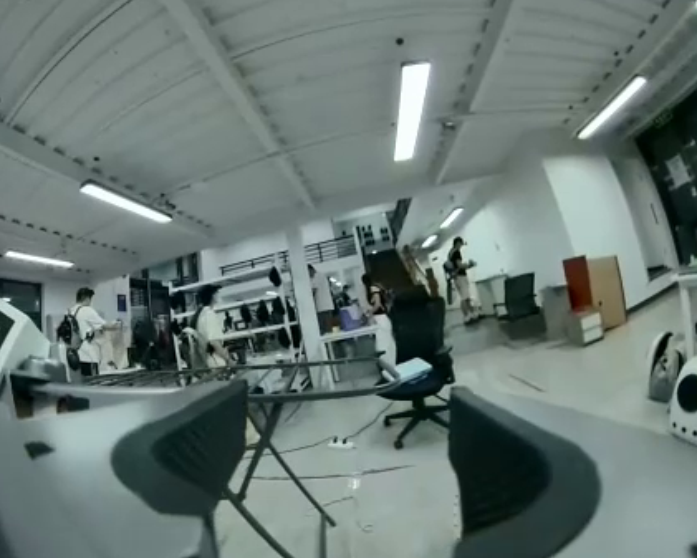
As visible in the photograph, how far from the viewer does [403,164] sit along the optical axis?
11.076 ft

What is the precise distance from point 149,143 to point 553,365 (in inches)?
180.90

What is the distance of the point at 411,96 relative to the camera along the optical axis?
1.58 m

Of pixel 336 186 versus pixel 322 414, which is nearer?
pixel 322 414

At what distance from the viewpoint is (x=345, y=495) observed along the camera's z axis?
1.18 metres

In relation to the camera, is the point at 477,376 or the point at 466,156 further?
the point at 466,156

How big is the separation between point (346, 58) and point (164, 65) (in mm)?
1366

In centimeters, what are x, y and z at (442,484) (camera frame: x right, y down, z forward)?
(51.0, 112.0, 110.0)

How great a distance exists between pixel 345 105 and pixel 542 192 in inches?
115.82

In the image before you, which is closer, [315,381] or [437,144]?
[437,144]

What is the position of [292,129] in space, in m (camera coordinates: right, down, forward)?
(-0.574, -1.515, 2.248)

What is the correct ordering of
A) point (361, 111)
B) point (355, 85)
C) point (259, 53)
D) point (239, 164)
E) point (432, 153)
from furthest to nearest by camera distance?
point (432, 153) → point (239, 164) → point (361, 111) → point (355, 85) → point (259, 53)

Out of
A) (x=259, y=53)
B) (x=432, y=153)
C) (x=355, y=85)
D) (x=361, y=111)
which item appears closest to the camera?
(x=259, y=53)

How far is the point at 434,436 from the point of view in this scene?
1.62 m

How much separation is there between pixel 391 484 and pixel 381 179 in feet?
12.35

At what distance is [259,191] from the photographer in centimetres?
331.7

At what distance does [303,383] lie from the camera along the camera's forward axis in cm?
348.5

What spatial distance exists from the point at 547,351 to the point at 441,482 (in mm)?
2333

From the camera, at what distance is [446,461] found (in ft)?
4.24

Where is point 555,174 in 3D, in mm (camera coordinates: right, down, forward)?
(2854, -1393, 2671)

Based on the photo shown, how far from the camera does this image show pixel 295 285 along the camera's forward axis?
3873 millimetres

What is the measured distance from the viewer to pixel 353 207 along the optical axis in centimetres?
391.0

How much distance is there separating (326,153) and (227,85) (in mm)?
1554
